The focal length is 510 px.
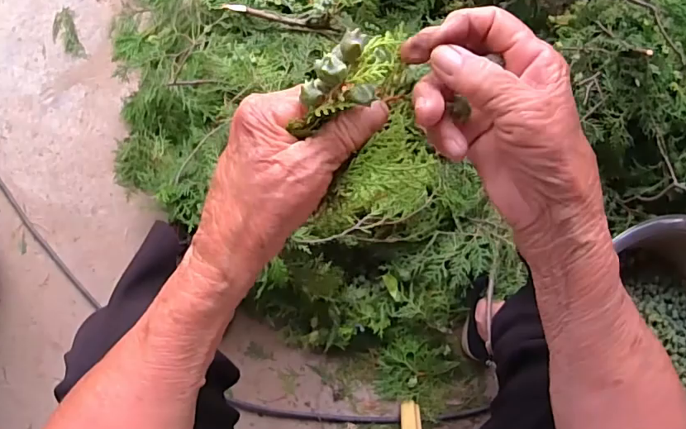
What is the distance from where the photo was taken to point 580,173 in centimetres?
22.7

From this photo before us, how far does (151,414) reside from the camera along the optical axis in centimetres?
25.0

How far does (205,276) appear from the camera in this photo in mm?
251

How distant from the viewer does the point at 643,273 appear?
72.3 cm

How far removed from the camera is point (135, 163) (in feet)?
2.373

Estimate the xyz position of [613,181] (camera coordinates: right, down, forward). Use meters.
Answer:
(0.389, -0.036, 0.654)

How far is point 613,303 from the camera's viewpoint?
0.244m

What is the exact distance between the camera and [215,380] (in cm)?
39.7

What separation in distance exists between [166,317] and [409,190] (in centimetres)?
43.8

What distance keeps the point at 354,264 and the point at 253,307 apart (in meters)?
0.160

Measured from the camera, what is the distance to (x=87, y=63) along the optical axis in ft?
2.447

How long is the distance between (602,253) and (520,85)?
0.316 feet

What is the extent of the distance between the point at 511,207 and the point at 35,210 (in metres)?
0.774

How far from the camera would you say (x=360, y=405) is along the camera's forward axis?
0.760m

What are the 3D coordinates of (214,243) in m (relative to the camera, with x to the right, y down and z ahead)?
(-0.064, 0.015, 0.248)

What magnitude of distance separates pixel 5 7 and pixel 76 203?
0.415m

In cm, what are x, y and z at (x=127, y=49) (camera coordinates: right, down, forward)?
(-34.6, -26.4, 73.6)

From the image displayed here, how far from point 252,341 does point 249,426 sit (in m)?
0.145
